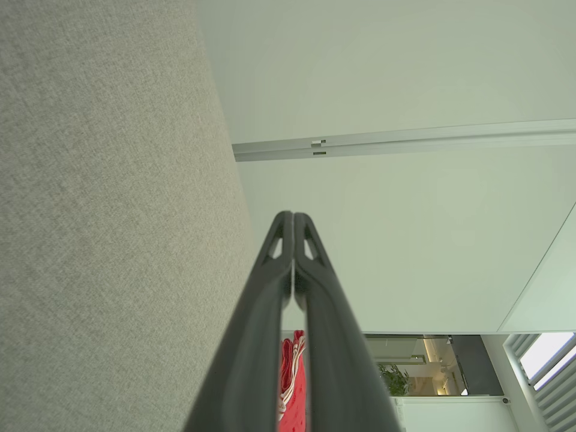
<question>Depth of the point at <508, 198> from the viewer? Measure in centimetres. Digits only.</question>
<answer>81.4</answer>
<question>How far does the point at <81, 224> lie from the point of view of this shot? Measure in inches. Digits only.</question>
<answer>6.0</answer>
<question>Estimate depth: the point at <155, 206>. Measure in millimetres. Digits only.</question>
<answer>213</answer>
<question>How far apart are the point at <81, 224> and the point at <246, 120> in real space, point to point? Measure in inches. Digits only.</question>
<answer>24.0</answer>
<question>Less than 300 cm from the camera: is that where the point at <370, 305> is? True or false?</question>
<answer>true</answer>
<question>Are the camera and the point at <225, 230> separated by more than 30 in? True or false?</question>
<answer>false</answer>
